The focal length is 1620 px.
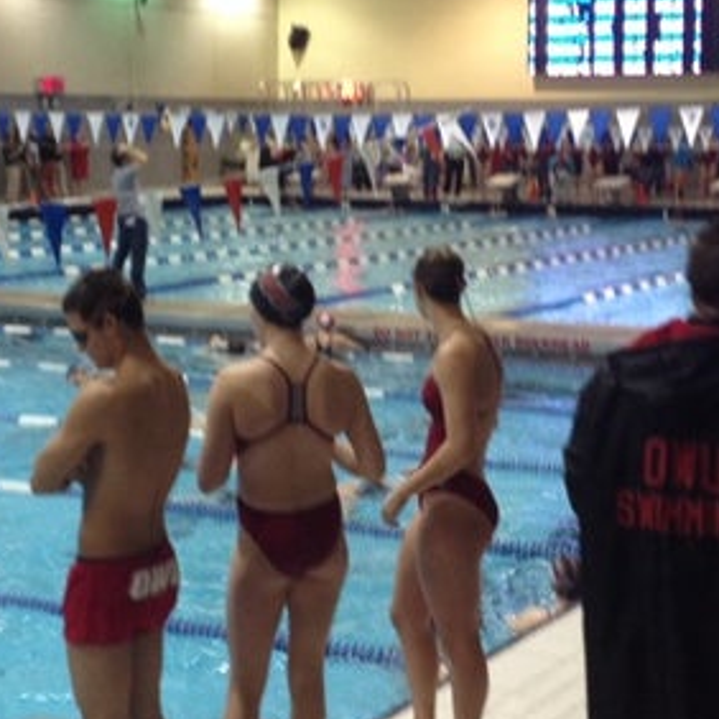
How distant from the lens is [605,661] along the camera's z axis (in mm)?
2867

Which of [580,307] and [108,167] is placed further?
[108,167]

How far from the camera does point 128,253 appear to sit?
14770 mm

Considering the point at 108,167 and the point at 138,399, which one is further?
the point at 108,167

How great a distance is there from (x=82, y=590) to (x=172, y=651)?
2.81m

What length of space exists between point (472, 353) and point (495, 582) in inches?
130

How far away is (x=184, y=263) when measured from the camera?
18.9 metres

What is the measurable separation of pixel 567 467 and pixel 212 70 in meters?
29.2

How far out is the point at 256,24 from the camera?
32.6 metres

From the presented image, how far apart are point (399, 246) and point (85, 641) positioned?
58.2 ft

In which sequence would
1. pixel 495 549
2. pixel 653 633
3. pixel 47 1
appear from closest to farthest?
pixel 653 633, pixel 495 549, pixel 47 1

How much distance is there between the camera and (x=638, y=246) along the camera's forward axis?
21.6m

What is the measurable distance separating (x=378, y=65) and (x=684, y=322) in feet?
99.2

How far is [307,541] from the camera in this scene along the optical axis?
150 inches

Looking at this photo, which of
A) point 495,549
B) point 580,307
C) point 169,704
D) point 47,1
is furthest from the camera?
point 47,1

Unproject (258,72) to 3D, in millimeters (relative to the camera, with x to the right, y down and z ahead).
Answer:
(-2052, -5844, 32743)

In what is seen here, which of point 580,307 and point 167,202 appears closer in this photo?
point 580,307

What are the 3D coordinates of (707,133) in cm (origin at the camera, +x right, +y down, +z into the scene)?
(565, -366, 2610)

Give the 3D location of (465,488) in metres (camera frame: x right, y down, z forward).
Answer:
(0.27, 0.33, 4.16)

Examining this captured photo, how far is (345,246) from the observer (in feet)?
69.3

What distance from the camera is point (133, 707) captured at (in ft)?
12.2

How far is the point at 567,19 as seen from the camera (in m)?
29.5

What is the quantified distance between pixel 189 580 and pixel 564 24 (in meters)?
23.9
